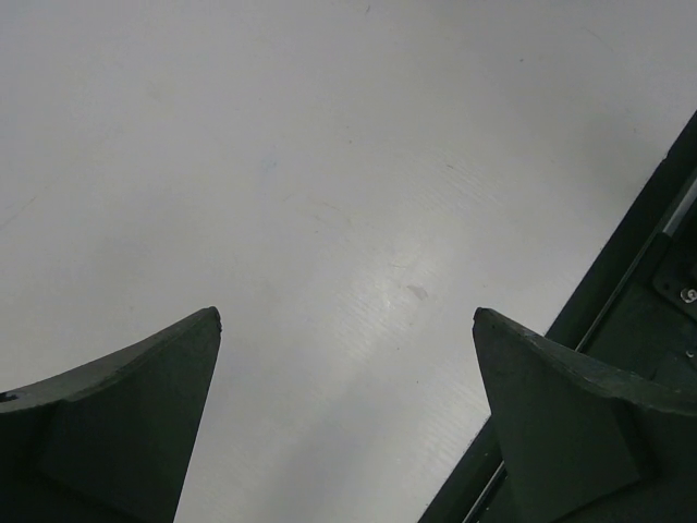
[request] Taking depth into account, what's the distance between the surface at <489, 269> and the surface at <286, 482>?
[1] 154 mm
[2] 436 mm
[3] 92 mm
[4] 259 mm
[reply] 4
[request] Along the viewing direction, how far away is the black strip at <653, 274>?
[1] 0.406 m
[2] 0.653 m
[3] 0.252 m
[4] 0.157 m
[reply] 1
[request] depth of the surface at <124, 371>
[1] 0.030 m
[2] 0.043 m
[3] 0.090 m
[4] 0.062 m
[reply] 3
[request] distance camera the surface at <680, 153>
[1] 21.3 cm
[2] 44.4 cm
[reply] 2
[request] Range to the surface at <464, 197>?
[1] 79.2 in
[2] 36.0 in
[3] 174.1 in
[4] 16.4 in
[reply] 4
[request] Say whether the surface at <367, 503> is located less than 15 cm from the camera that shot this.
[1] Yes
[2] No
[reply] 2
